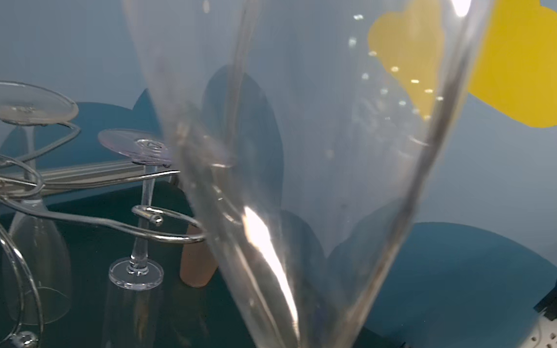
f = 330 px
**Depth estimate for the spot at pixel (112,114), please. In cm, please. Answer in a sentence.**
Along the camera's viewing axis, the spot at pixel (112,114) is 70.9 centimetres out.

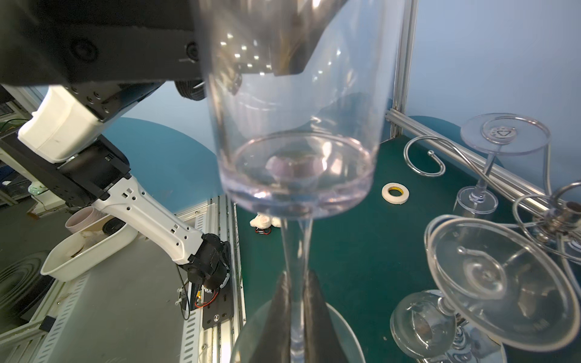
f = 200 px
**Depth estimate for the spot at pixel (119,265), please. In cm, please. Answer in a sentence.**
Along the camera's viewing axis, the spot at pixel (119,265) is 65.4 centimetres out.

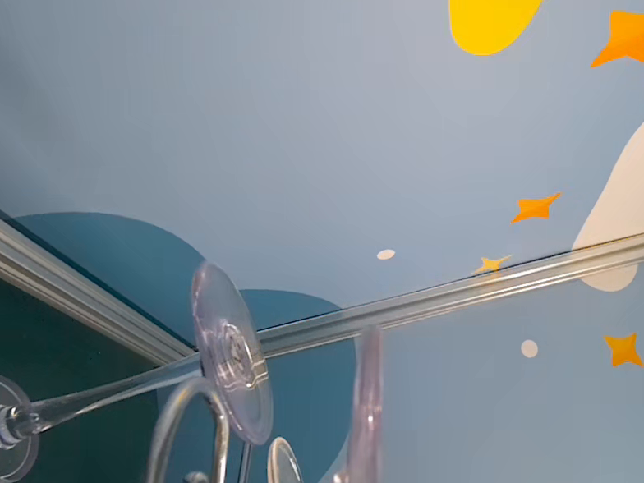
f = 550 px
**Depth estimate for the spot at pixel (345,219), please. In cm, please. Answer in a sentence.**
Along the camera's viewing axis, the spot at pixel (345,219) is 64.4 centimetres out.

